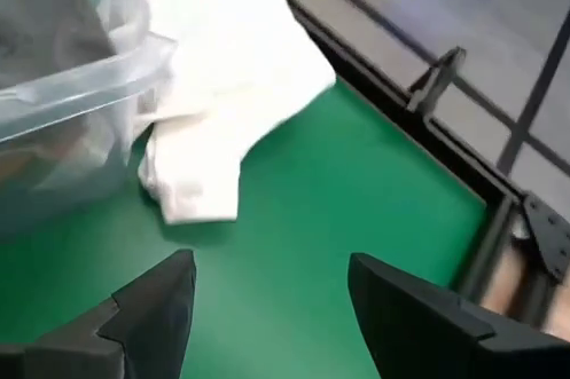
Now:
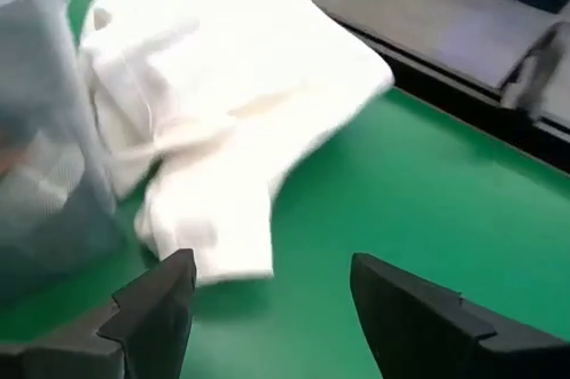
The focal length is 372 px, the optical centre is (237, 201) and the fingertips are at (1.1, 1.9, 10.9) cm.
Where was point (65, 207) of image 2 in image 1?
[105, 163]
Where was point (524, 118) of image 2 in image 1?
[419, 120]
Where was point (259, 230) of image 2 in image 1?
[231, 188]
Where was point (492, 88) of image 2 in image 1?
[404, 91]
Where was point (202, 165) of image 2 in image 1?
[187, 131]
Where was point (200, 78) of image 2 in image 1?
[195, 61]
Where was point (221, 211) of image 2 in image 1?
[206, 173]
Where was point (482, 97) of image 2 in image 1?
[396, 98]
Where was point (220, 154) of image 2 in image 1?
[201, 124]
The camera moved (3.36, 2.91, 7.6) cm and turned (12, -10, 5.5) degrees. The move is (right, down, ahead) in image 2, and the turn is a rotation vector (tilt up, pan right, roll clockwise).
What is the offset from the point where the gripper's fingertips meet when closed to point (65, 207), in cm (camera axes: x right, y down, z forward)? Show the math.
In image 1: (105, 163)
Lens distortion: small
Without the rotation = (105, 163) rotated by (-12, 10, -5.5) degrees = (175, 251)
Shift in x = 175 - 65 = 110 px
Pixels from centre = 175 - 237 = -62 px
Depth = (focal length · move right - pixels from centre · move ahead) / shift = (372 · 3.36 - (-62) · 7.6) / 110 = (1249.92 - (-471.2)) / 110 = 1721.12 / 110 = 15.6 cm
Right of the camera = (x - centre x) · depth / focal length = (65 - 237) · 15.6 / 372 = -7.2 cm
Down from the camera = (y - centre y) · depth / focal length = (207 - 201) · 15.6 / 372 = 0.3 cm
From the fingertips = (right, down, depth) - fingertips = (-7.2, 0.3, 15.6) - (1.1, 1.9, 10.9) = (-8.3, -1.6, 4.7) cm
Between the fingers? no
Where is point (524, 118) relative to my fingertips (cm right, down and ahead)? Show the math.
In image 1: (419, 120)
Lens distortion: small
Without the rotation = (419, 120) rotated by (-12, 10, -5.5) degrees = (495, 173)
Shift in y = 173 - 118 = 55 px
Pixels from centre = 173 - 201 = -28 px
Depth = (focal length · move down - pixels from centre · move ahead) / shift = (372 · 2.91 - (-28) · 7.6) / 55 = (1082.52 - (-212.8)) / 55 = 1295.32 / 55 = 23.6 cm
Right of the camera ≈ 18.5 cm
Down from the camera ≈ -5.3 cm
From the fingertips = (right, down, depth) - fingertips = (18.5, -5.3, 23.6) - (1.1, 1.9, 10.9) = (17.4, -7.2, 12.7) cm
Between the fingers? no
